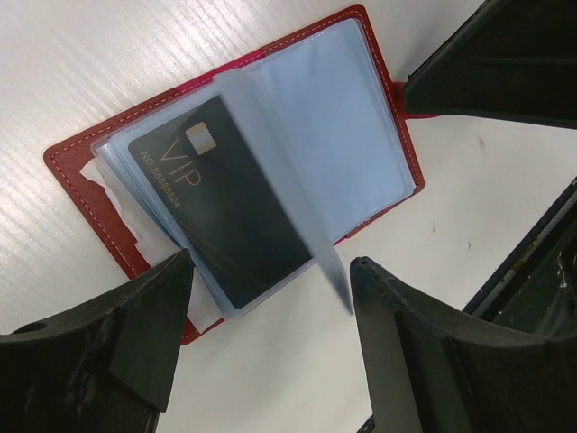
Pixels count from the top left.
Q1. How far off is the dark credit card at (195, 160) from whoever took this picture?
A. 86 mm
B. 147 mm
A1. B

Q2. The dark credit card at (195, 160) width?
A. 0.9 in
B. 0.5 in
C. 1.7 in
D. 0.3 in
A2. C

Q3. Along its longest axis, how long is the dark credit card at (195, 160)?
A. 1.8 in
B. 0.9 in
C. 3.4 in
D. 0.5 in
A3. C

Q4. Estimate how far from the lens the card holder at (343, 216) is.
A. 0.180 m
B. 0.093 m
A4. A

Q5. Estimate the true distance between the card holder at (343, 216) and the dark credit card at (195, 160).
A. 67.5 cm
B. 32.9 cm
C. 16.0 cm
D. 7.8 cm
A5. D

